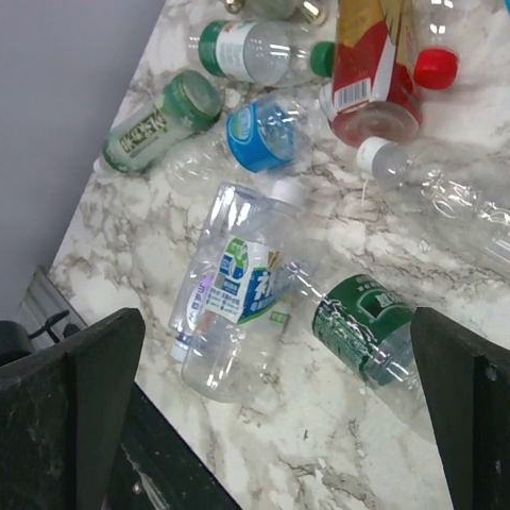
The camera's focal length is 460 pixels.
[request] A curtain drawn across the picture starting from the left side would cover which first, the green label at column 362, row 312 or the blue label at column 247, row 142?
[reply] The blue label
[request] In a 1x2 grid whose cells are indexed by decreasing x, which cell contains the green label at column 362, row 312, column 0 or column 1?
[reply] Column 0
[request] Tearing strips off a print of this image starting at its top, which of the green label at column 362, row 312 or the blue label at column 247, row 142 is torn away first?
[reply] The blue label
